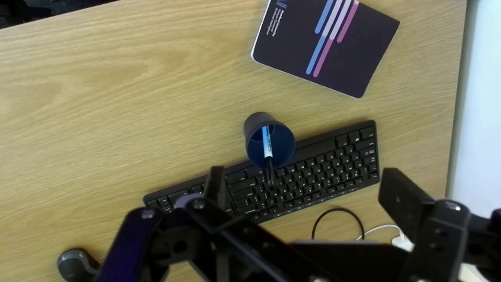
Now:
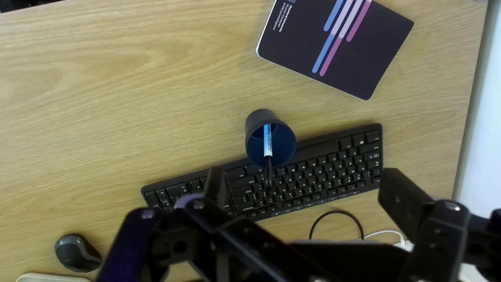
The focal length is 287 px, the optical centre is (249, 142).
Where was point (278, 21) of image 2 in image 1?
[271, 26]
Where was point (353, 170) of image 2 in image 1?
[350, 167]
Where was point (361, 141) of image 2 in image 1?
[357, 139]
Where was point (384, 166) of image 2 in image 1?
[380, 162]
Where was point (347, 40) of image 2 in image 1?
[338, 41]
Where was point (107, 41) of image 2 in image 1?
[105, 52]
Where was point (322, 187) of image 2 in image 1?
[322, 186]
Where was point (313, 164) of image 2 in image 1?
[311, 163]
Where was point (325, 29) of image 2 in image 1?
[316, 31]
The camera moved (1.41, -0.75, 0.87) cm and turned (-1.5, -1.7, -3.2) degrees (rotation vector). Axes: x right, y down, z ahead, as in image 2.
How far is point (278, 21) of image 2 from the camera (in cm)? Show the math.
Match in image 1: (271, 26)
Lens distortion: small
With the camera's turn undone = (271, 26) rotated by (1.5, 1.7, 3.2) degrees = (287, 18)
Disparity in x = 287 − 278 = 9 px, too small to triangulate
Estimated depth ≈ 42.6 cm
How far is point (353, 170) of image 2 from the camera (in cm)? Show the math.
Match in image 1: (350, 167)
Lens distortion: small
With the camera's turn undone = (350, 167) rotated by (1.5, 1.7, 3.2) degrees = (358, 166)
Disparity in x = 358 − 353 = 5 px, too small to triangulate
Estimated depth ≈ 55.9 cm
